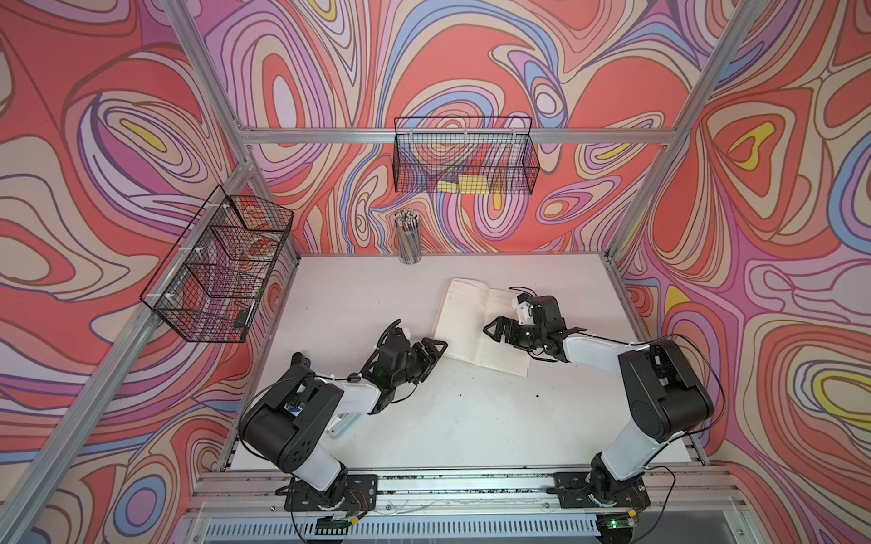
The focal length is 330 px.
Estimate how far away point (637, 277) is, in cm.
112.3
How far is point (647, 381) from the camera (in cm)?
49.0
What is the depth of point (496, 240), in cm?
122.7
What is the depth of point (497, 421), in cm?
85.3
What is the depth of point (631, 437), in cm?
56.9
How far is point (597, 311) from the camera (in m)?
1.072
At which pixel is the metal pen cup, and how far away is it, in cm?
(408, 227), 107.7 cm
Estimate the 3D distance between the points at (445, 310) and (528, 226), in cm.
45.6
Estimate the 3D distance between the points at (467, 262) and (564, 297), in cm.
35.3
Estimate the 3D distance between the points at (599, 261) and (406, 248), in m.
0.707
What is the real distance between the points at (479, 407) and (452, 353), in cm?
16.0
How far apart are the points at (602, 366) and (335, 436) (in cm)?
62.5
